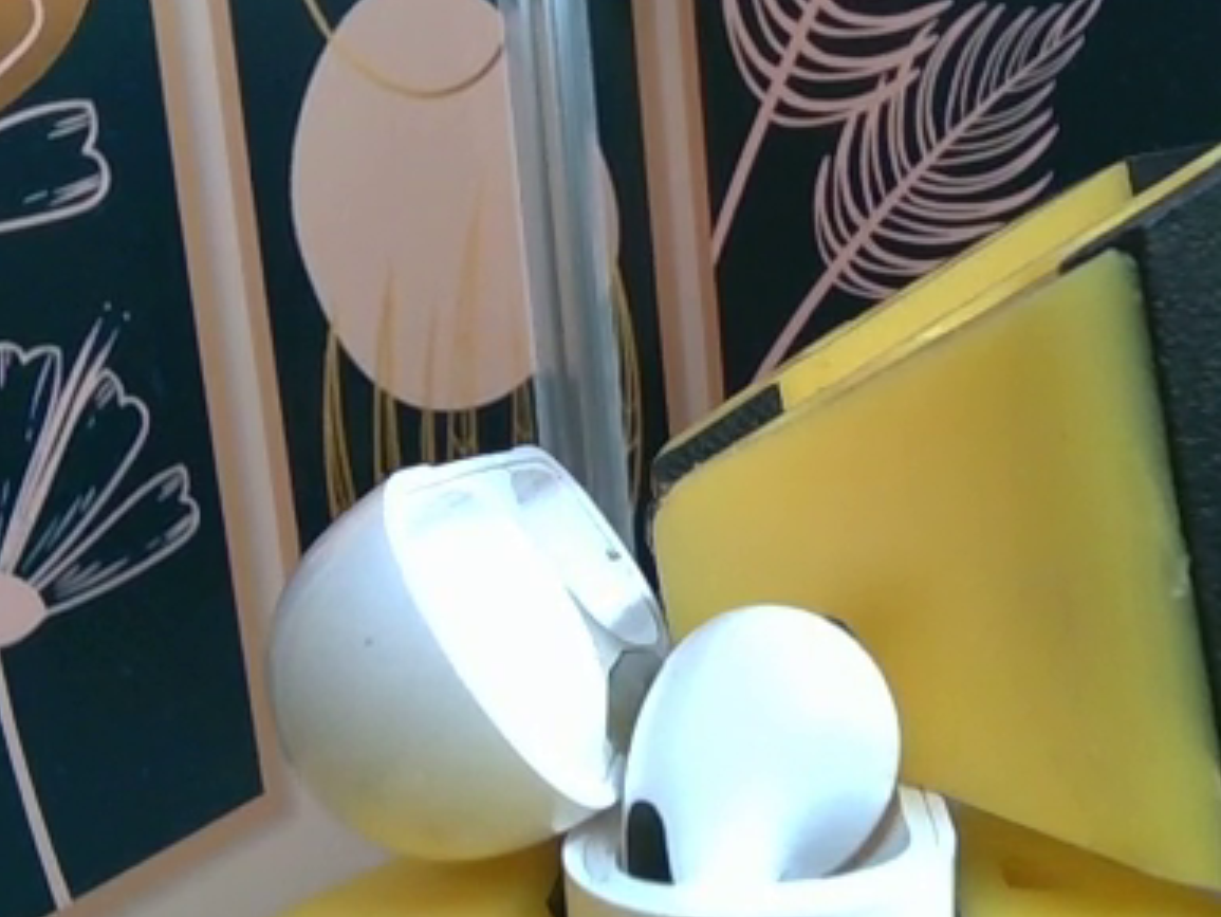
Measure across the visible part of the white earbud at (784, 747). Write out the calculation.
Actual span ≈ 1.5 cm
Opposite edges: (632, 747), (899, 747)
Apparent span = 899 - 632 = 267 px
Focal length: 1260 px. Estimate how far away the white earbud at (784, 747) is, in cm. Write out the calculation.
Depth = focal length × actual span / apparent span = 1260 × 1.5 / 267 = 7.1 cm
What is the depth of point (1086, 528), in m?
0.07
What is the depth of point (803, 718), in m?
0.07
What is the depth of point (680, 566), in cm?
8.4
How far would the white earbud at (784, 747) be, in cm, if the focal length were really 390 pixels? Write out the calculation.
Depth = focal length × actual span / apparent span = 390 × 1.5 / 267 = 2.2 cm
